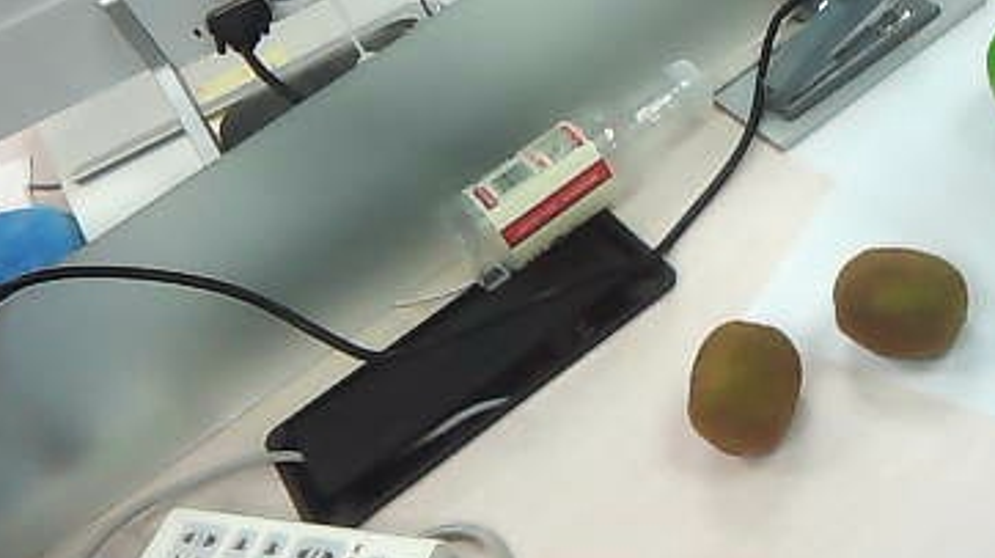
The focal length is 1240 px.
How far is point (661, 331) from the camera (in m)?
0.751
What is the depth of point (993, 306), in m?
0.681
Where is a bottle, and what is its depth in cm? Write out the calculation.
Location: (573, 169)
Opposite edges: (468, 244), (702, 80)
Span in pixels = √((702 - 468)² + (244 - 80)²) = 286 px
True span ≈ 19.4 cm
Depth = focal length × true span / span in pixels = 1240 × 19.4 / 286 = 84.1 cm
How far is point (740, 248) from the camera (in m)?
0.776
